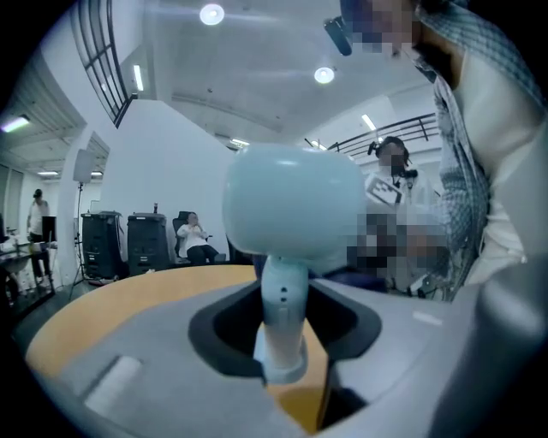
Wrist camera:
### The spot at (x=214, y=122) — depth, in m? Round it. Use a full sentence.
From the viewpoint of this photo, the spot at (x=214, y=122) is 4.73m away.

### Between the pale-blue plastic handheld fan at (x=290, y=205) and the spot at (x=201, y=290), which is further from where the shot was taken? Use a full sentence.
Comparing the spot at (x=201, y=290) with the pale-blue plastic handheld fan at (x=290, y=205), the object at greater depth is the spot at (x=201, y=290).

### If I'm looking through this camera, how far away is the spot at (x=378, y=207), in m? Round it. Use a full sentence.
The z-distance from the camera to the spot at (x=378, y=207) is 0.14m.

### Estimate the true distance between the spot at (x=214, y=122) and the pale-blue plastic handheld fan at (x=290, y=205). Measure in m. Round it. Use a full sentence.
The real-world distance between the spot at (x=214, y=122) and the pale-blue plastic handheld fan at (x=290, y=205) is approximately 7.01m.

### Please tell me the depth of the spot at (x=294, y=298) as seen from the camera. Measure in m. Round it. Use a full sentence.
Relative to the camera, the spot at (x=294, y=298) sits at a depth of 0.08m.

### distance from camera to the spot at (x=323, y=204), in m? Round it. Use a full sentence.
Along the camera's viewing axis, the spot at (x=323, y=204) is 0.07m out.

